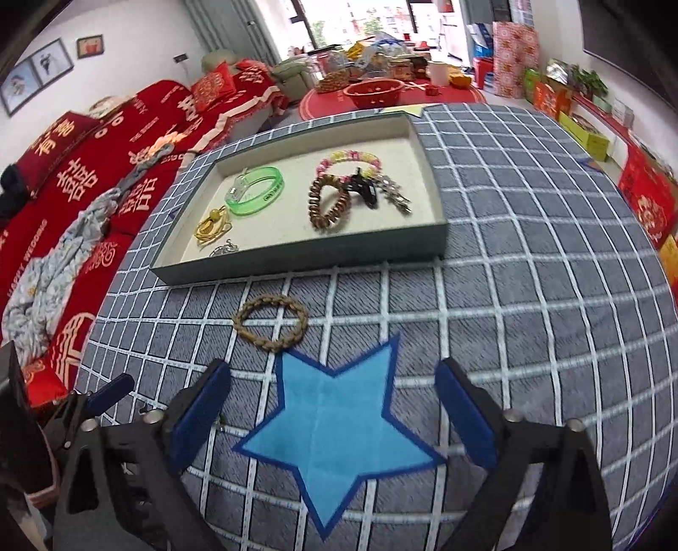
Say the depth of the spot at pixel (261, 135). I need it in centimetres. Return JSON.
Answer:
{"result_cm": 41.9}
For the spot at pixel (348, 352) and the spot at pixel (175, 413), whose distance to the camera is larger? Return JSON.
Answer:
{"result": "spot at pixel (348, 352)"}
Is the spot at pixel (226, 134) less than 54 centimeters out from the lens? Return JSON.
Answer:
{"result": false}
